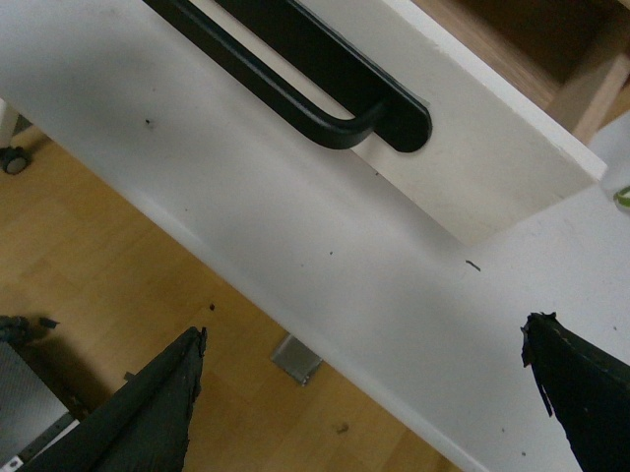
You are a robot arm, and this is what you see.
Q: distance the surface at 414,197 and the surface at 151,147
(in cm)
A: About 21.9cm.
Q: How far is the drawer seen at 473,166 from me, looking through this camera? (in cm)
A: About 16.4cm.
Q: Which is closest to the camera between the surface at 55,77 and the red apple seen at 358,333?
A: No red apple visible.
Q: Out of the surface at 226,351 and the surface at 604,78, which one is the farther away?
A: The surface at 226,351.
